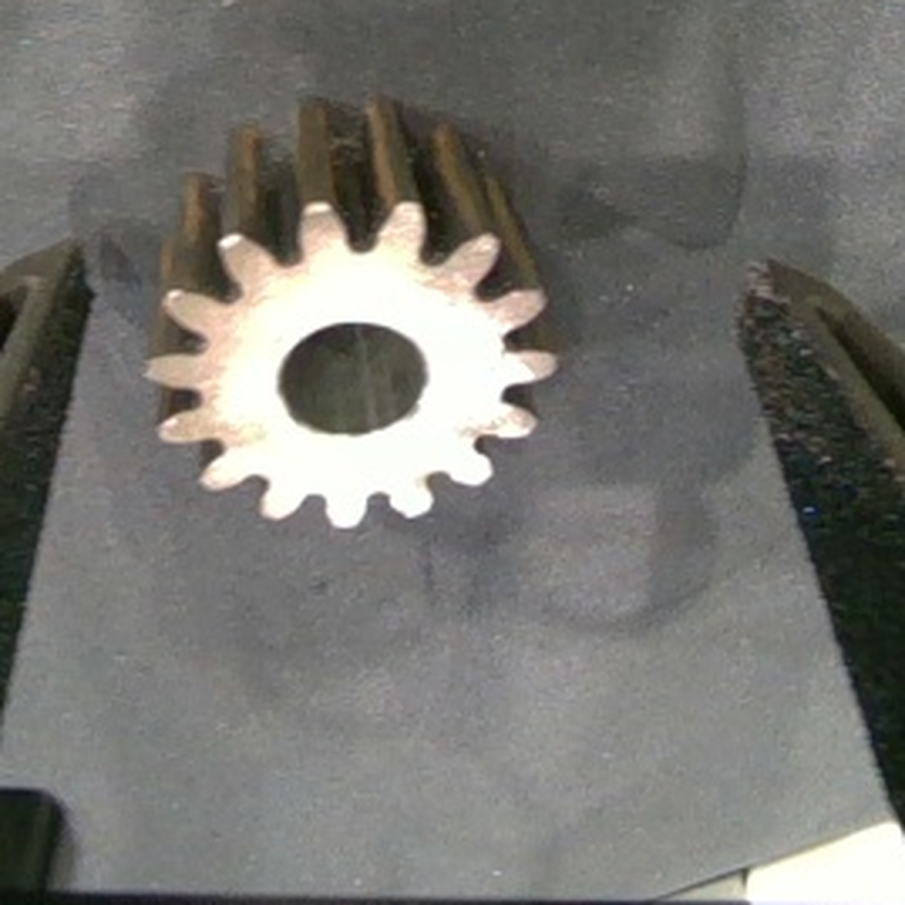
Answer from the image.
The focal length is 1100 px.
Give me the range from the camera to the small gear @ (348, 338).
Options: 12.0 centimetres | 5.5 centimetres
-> 12.0 centimetres
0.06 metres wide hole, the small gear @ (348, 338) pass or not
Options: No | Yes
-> Yes
